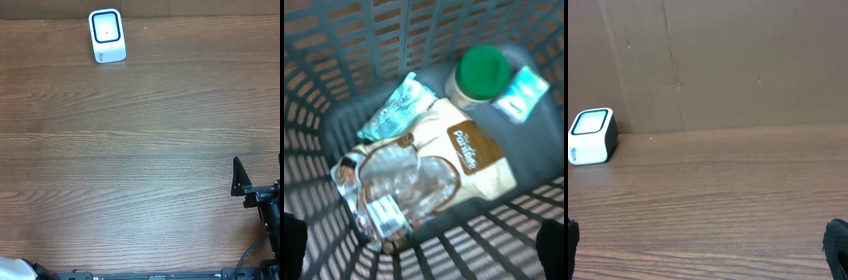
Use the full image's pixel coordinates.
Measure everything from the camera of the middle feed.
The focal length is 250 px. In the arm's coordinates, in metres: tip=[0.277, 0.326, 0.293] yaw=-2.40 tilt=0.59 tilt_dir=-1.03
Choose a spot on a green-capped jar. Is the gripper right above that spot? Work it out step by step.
Green-capped jar: at (481, 73)
Going straight down, the gripper lands at: (393, 188)
Error right in the image ≈ 0.109 m
Error up in the image ≈ 0.147 m
Image right, in the arm's axes = (cos(yaw), sin(yaw)) = (cos(-2.40), sin(-2.40)) = (-0.737, -0.675)
Image up, in the arm's axes = (-sin(yaw), cos(yaw)) = (0.675, -0.737)
Move = error right × image right + error up × image up = 0.109 × (-0.737, -0.675) + 0.147 × (0.675, -0.737) = (0.019, -0.182) m
Target = tip + move = (0.277, 0.326) + (0.019, -0.182) = (0.296, 0.144) m
Distance to move = √(0.019² + (-0.182)²) = 0.183 m
Lined up (within 0.02 m)? 0.183 ≥ 0.02, so no
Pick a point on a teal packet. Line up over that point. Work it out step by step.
Teal packet: at (394, 109)
Going straight down, the gripper lands at: (393, 188)
Error right in the image ≈ 0.001 m
Error up in the image ≈ 0.108 m
Image right, in the arm's axes = (cos(yaw), sin(yaw)) = (cos(-2.40), sin(-2.40)) = (-0.737, -0.675)
Image up, in the arm's axes = (-sin(yaw), cos(yaw)) = (0.675, -0.737)
Move = error right × image right + error up × image up = 0.001 × (-0.737, -0.675) + 0.108 × (0.675, -0.737) = (0.072, -0.080) m
Target = tip + move = (0.277, 0.326) + (0.072, -0.080) = (0.349, 0.246) m
Distance to move = √(0.072² + (-0.080)²) = 0.108 m
Lined up to begin with (within 0.02 m)? 0.108 ≥ 0.02, so no
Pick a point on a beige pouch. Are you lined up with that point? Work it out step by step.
Beige pouch: at (468, 158)
Going straight down, the gripper lands at: (393, 188)
Error right in the image ≈ 0.097 m
Error up in the image ≈ 0.039 m
Image right, in the arm's axes = (cos(yaw), sin(yaw)) = (cos(-2.40), sin(-2.40)) = (-0.737, -0.675)
Image up, in the arm's axes = (-sin(yaw), cos(yaw)) = (0.675, -0.737)
Move = error right × image right + error up × image up = 0.097 × (-0.737, -0.675) + 0.039 × (0.675, -0.737) = (-0.045, -0.094) m
Target = tip + move = (0.277, 0.326) + (-0.045, -0.094) = (0.232, 0.232) m
Distance to move = √((-0.045)² + (-0.094)²) = 0.104 m
Lined up (within 0.02 m)? 0.104 ≥ 0.02, so no
